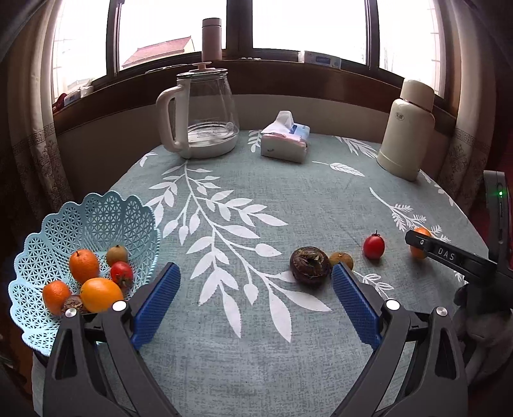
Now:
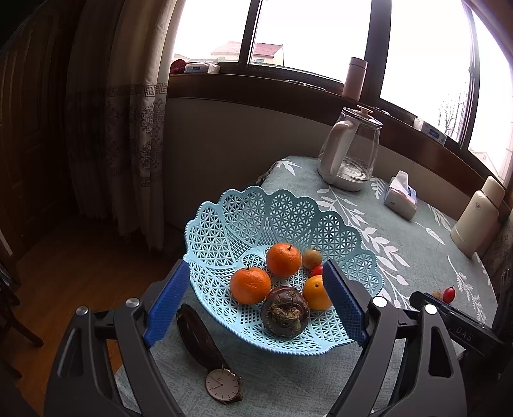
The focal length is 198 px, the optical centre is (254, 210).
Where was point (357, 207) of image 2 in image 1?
[211, 172]
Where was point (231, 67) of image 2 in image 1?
[102, 82]
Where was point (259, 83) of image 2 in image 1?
[121, 87]
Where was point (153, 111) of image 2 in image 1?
[48, 154]
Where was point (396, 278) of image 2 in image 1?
[255, 250]
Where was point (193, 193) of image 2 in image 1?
hidden
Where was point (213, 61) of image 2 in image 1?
[87, 83]
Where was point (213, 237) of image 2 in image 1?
[43, 261]
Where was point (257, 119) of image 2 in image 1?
[129, 121]
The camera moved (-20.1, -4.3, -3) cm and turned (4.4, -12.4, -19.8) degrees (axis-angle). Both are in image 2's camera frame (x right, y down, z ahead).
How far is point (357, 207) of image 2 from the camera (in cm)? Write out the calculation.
Same point in image 1: (211, 172)
Lens distortion: too large to triangulate
Depth ~ 38.9 cm
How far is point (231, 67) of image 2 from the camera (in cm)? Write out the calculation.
Same point in image 1: (102, 82)
Lens distortion: too large to triangulate
Depth ~ 68.4 cm
